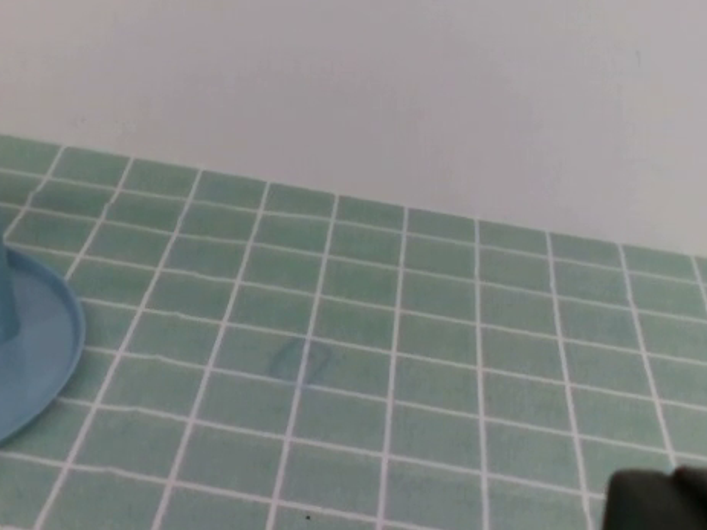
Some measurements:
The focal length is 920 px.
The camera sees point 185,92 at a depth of 61.1 centimetres.
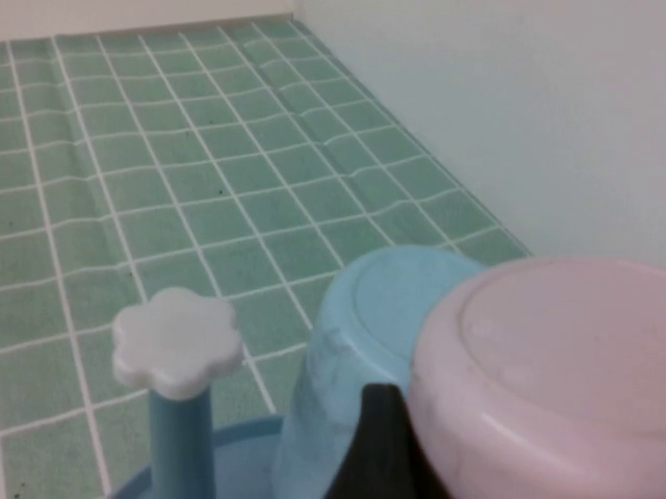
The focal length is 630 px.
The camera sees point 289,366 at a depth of 35.8 centimetres.
